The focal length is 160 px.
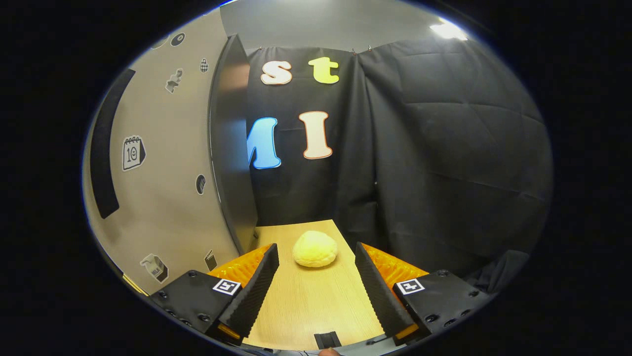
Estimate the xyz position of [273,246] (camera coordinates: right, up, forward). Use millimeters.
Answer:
(-42, -72, 139)

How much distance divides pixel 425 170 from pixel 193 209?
856 mm

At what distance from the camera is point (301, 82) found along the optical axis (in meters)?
0.775

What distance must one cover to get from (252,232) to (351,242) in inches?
27.05

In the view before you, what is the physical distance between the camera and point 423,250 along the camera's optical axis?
63.7 cm

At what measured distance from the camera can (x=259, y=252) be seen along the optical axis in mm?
122

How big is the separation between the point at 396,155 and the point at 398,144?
64mm

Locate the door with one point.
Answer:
(163, 163)

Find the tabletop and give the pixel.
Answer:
(306,306)

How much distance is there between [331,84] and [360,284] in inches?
44.82

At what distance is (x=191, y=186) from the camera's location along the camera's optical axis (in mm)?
225

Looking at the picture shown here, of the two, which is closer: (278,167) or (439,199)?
(439,199)

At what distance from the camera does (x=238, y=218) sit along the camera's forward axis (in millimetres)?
416

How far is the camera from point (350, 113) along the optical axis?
0.841 m

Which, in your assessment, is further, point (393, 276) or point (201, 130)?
point (201, 130)

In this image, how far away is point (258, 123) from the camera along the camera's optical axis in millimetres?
726

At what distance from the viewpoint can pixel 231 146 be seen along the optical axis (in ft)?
1.405

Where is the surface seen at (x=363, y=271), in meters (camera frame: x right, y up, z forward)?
(0.039, -0.085, 0.108)

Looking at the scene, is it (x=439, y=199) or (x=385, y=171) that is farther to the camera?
(x=385, y=171)
